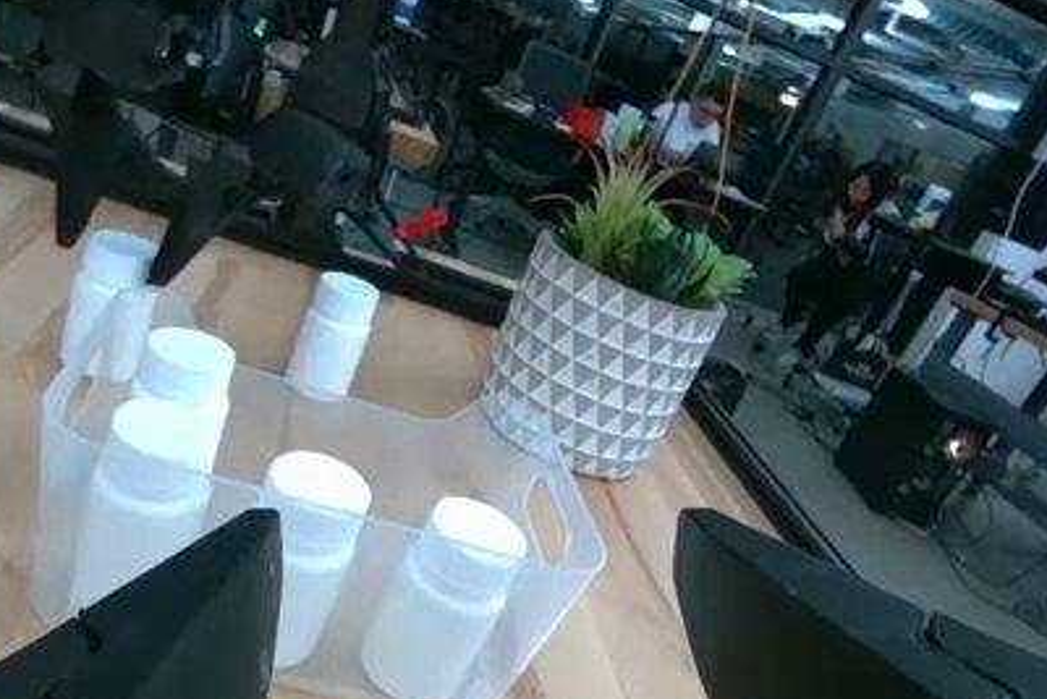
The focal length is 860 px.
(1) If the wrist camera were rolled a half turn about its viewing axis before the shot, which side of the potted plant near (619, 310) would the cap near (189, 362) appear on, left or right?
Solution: right
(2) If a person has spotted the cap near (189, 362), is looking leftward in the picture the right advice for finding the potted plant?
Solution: no
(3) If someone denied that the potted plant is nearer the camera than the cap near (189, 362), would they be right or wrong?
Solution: right
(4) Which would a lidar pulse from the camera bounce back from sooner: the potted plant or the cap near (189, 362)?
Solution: the cap
